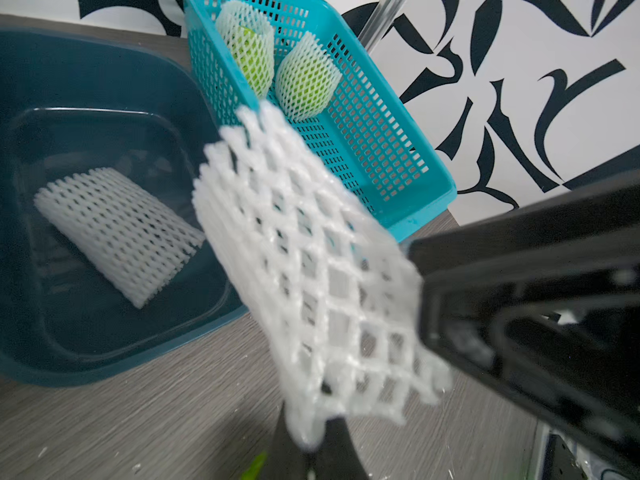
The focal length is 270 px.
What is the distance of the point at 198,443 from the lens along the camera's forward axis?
0.20 meters

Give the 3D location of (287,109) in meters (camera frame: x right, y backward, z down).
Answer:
(-0.049, -0.390, -0.182)

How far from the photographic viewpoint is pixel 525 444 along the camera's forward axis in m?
0.40

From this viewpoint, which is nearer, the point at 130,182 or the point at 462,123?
the point at 130,182

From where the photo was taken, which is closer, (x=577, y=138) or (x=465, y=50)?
(x=577, y=138)

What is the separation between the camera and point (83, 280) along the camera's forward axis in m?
0.19

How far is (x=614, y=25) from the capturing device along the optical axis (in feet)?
1.32

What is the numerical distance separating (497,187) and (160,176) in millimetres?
598

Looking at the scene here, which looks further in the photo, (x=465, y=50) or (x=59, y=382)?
(x=465, y=50)

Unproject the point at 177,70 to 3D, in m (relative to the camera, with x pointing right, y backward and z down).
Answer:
(-0.134, -0.237, -0.148)

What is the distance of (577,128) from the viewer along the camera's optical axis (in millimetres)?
462

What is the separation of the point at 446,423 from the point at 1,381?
405mm

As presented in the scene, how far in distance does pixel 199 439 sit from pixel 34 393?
4.20 inches

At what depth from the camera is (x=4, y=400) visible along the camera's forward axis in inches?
5.94

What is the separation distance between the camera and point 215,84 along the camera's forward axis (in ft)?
0.83

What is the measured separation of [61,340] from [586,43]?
721mm

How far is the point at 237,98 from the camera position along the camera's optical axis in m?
0.23
